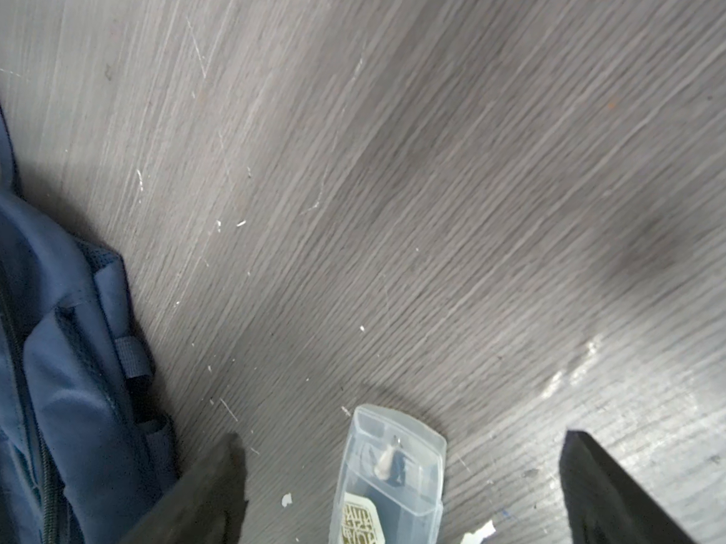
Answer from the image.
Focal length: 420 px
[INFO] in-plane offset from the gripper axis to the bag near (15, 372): left: 0.220 m, down: 0.094 m
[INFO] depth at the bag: 0.236 m
